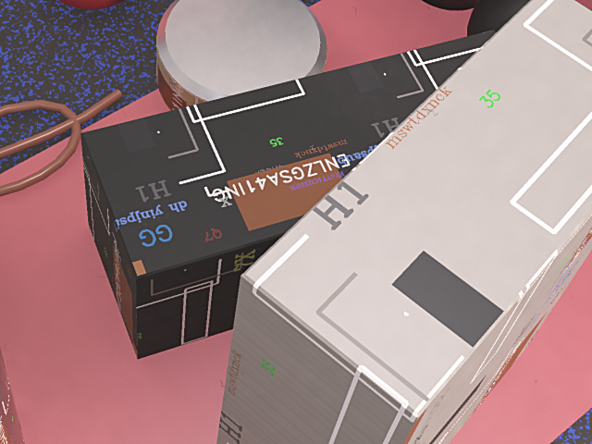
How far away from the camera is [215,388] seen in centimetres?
48.0

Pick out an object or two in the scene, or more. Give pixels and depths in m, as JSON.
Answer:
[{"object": "can", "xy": [234, 48], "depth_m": 0.539}]

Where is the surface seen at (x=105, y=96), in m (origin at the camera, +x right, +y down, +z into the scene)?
(-0.097, -0.064, 0.561)

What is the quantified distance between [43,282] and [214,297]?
88 millimetres

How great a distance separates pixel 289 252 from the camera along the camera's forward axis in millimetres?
295

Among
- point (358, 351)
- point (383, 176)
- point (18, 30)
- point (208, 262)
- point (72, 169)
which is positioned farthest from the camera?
point (18, 30)

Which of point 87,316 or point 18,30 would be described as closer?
point 87,316

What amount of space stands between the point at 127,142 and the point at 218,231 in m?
0.056

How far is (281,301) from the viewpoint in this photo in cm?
28.7

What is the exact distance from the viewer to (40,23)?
1.910 feet

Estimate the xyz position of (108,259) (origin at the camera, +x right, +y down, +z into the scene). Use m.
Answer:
(-0.082, 0.016, 0.481)

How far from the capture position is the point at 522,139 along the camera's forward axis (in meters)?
0.325

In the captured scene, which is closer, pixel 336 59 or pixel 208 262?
pixel 208 262

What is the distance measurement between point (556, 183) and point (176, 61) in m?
0.260

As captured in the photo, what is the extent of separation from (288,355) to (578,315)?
257 millimetres

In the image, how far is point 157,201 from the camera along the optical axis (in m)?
0.441

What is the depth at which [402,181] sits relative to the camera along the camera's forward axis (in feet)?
1.023

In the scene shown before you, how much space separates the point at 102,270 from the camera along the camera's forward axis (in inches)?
19.86
